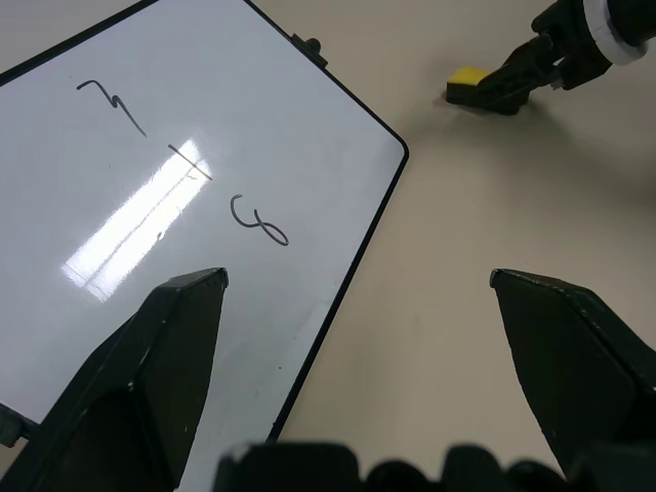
> i need the depth for the spot at pixel 292,174
[1] 26 cm [2] 15 cm
1
> i need the depth for the spot at pixel 161,93
[1] 65 cm [2] 38 cm [3] 23 cm
3
> i need the depth for the spot at pixel 575,128
[1] 34 cm [2] 55 cm
1
